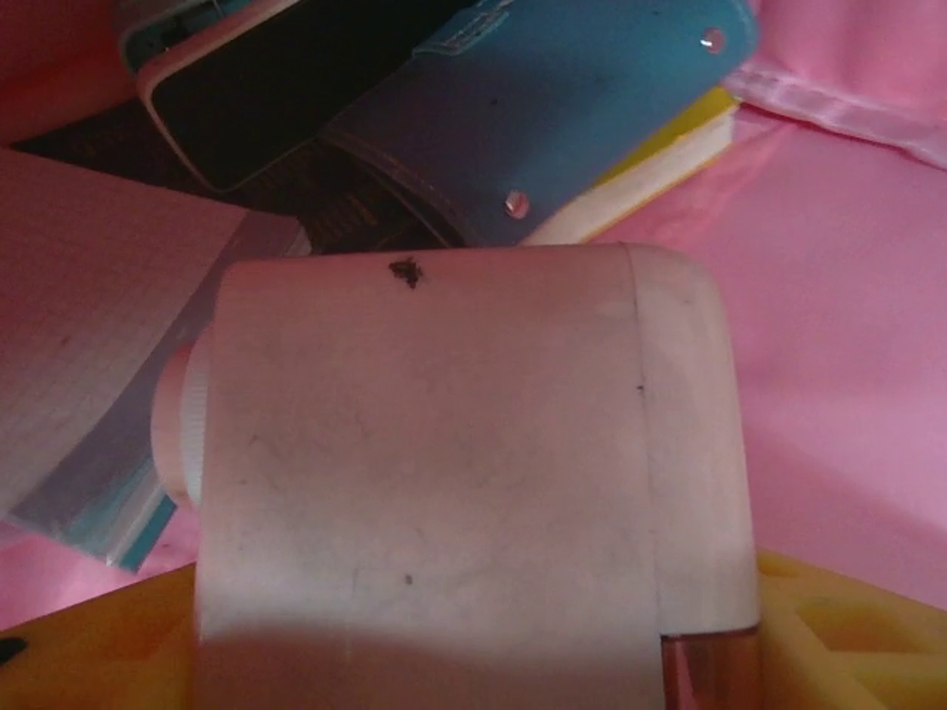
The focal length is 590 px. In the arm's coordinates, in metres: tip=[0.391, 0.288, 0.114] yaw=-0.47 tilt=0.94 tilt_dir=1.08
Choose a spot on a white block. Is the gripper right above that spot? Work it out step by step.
White block: at (444, 474)
Where the gripper would land: (486, 576)
Offset right in the image ≈ -0.005 m
Offset up in the image ≈ 0.007 m
Image right, in the arm's axes = (cos(yaw), sin(yaw)) = (cos(-0.47), sin(-0.47)) = (0.892, -0.453)
Image up, in the arm's axes = (-sin(yaw), cos(yaw)) = (0.453, 0.892)
Move = offset right × image right + offset up × image up = -0.005 × (0.892, -0.453) + 0.007 × (0.453, 0.892) = (-0.001, 0.009) m
New position = tip + move = (0.391, 0.288) + (-0.001, 0.009) = (0.390, 0.297) m
Length of the move = √((-0.001)² + 0.009²) = 0.009 m
Lined up (within 0.02 m)? 0.009 < 0.02, so yes
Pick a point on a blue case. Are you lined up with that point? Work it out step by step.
Blue case: at (548, 90)
Where the gripper would land: (486, 576)
Offset right in the image ≈ 0.020 m
Offset up in the image ≈ 0.124 m
Image right, in the arm's axes = (cos(yaw), sin(yaw)) = (cos(-0.47), sin(-0.47)) = (0.892, -0.453)
Image up, in the arm's axes = (-sin(yaw), cos(yaw)) = (0.453, 0.892)
Move = offset right × image right + offset up × image up = 0.020 × (0.892, -0.453) + 0.124 × (0.453, 0.892) = (0.074, 0.102) m
New position = tip + move = (0.391, 0.288) + (0.074, 0.102) = (0.465, 0.390) m
Length of the move = √(0.074² + 0.102²) = 0.126 m
Lined up (within 0.02 m)? 0.126 ≥ 0.02, so no
